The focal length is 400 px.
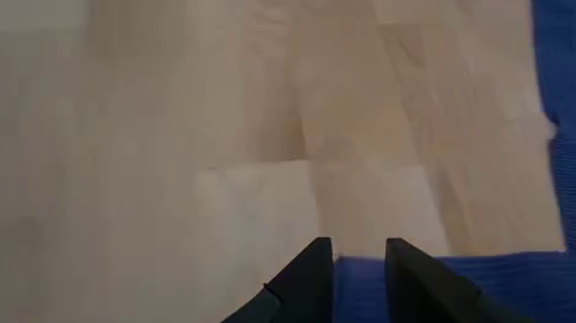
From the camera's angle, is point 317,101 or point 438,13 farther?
point 438,13

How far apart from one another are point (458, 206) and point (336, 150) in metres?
0.049

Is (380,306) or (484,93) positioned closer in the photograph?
(380,306)

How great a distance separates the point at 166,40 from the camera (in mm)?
179

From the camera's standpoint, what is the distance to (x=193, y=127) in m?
0.157

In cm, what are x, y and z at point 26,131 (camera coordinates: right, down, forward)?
(-9.5, -1.1, 15.6)

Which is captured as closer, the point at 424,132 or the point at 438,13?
the point at 424,132

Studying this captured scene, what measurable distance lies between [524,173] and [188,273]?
0.419ft

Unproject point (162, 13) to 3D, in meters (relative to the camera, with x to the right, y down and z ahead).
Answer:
(-0.055, -0.066, 0.187)

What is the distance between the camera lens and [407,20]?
7.44 inches

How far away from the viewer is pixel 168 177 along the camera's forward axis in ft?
0.482

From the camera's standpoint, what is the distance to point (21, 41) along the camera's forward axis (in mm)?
178

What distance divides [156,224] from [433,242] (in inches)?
3.71

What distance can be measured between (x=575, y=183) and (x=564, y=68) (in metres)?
0.060

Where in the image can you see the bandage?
[478, 273]

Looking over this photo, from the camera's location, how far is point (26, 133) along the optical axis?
0.155m

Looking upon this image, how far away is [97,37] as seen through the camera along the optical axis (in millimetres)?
179

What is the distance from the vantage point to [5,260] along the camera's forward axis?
131 millimetres
